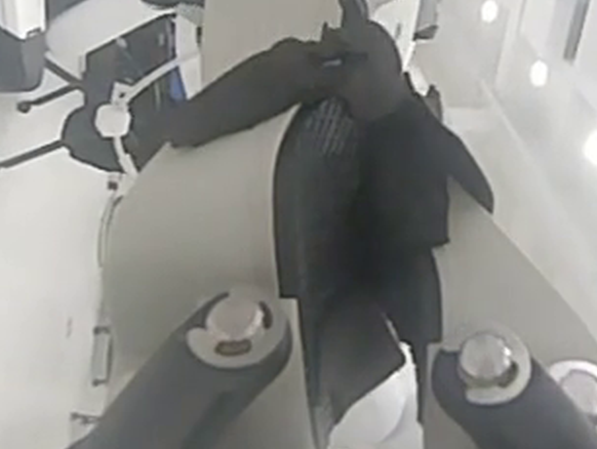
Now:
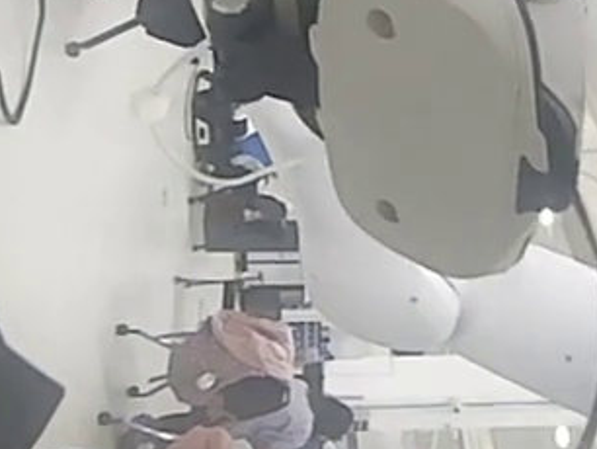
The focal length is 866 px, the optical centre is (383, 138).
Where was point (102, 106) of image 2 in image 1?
[13, 228]
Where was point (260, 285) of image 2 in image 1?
hidden
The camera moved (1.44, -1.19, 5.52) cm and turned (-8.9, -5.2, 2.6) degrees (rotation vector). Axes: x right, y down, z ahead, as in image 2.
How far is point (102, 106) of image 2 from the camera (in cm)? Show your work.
Match in image 1: (13, 228)
Lens distortion: small
With the camera's turn undone = (13, 228) rotated by (8.9, 5.2, -2.6) degrees = (106, 107)
Disparity in x = 106 − 102 = 4 px, too small to triangulate
Depth by eye ≈ 345.7 cm
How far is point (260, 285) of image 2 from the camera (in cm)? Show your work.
Match in image 1: hidden, so can't triangulate
Depth by eye ≈ 538.3 cm
